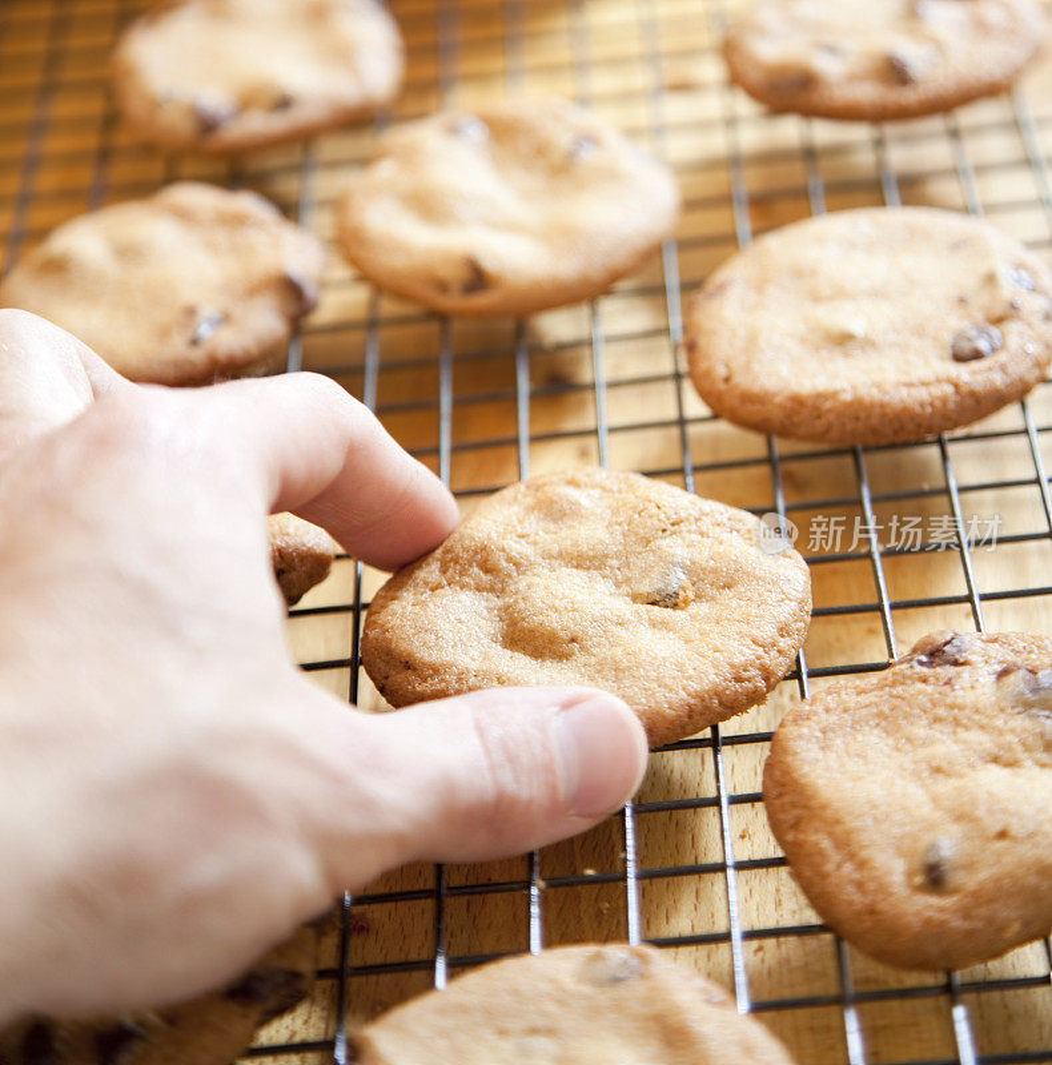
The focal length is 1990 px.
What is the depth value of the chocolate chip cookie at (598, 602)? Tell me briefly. Close to 32.4cm.
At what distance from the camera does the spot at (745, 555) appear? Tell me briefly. Estimated at 32.8cm.
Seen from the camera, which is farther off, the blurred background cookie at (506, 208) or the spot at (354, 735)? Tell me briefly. The blurred background cookie at (506, 208) is more distant.
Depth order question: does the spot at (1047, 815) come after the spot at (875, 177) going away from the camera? No.
